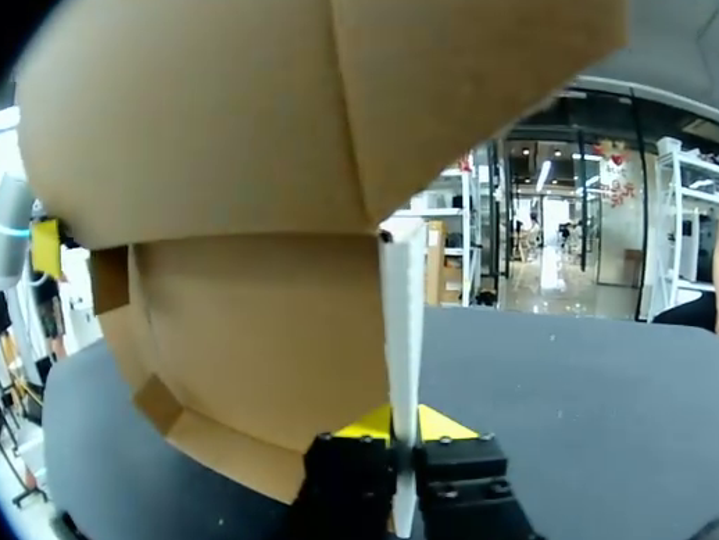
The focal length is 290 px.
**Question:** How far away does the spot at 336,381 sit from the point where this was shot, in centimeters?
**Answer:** 12.2 cm

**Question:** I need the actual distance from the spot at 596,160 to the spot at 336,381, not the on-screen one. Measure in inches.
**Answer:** 140.4 in

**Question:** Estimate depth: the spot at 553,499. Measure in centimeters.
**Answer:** 10.9 cm

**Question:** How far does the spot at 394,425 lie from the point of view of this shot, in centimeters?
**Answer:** 8.0 cm

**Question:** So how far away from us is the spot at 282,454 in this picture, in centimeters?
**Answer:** 15.2 cm

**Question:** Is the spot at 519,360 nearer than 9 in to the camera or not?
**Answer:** no

